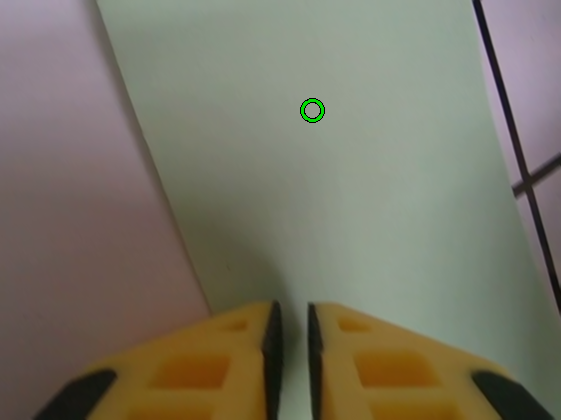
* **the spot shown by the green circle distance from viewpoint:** 10.3 cm
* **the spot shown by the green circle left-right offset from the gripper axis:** right by 0.4 cm
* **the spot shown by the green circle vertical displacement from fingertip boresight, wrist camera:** up by 3.6 cm
